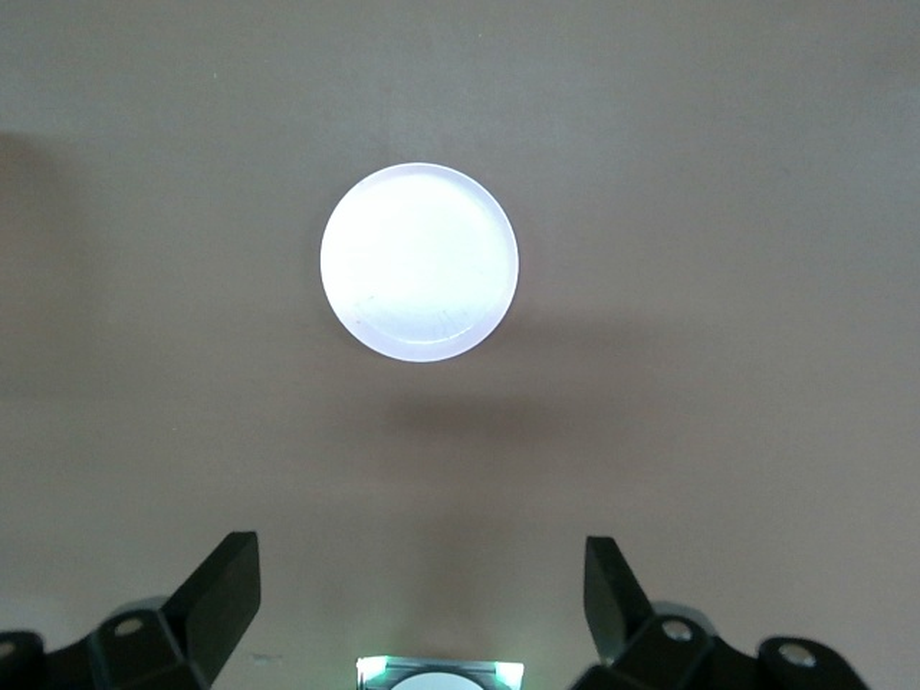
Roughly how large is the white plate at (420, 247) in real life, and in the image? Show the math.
Physical size: about 18.5 cm
Edges: (419, 163), (419, 361)
Size in pixels = 361 - 163 = 198 px
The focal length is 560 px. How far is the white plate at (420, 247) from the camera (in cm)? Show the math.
Depth = focal length * physical size / size in pixels = 560 * 18.5 / 198 = 52.3 cm
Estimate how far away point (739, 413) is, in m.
0.568
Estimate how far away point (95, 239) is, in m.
0.536
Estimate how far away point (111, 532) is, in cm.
61.4
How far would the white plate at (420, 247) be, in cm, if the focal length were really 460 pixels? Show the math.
Depth = focal length * physical size / size in pixels = 460 * 18.5 / 198 = 43.0 cm
